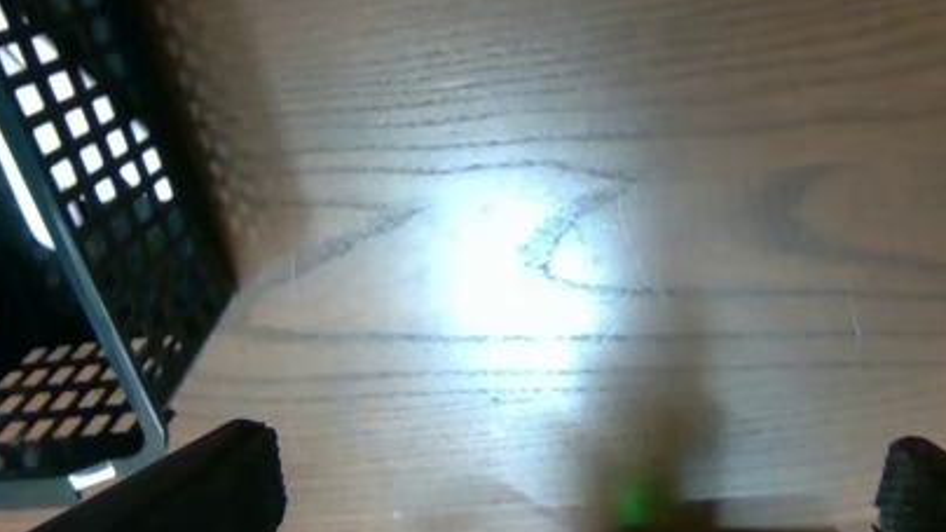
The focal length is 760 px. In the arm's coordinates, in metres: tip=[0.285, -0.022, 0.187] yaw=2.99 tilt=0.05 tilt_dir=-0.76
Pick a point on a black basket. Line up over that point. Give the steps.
Black basket: pixel (15, 345)
Where the gripper would land: (600, 92)
Error right in the picture ≈ -0.251 m
Error up in the picture ≈ -0.114 m
Picture right, in the arm's axes = (cos(yaw), sin(yaw)) = (cos(2.99), sin(2.99)) = (-0.989, 0.151)
Picture up, in the arm's axes = (-sin(yaw), cos(yaw)) = (-0.151, -0.989)
Move = error right × picture right + error up × picture up = -0.251 × (-0.989, 0.151) + (-0.114) × (-0.151, -0.989) = (0.265, 0.075) m
Target = tip + move = (0.285, -0.022) + (0.265, 0.075) = (0.550, 0.053) m
Length of the move = √(0.265² + 0.075²) = 0.275 m
Already lined up (within 0.02 m)? 0.275 ≥ 0.02, so no
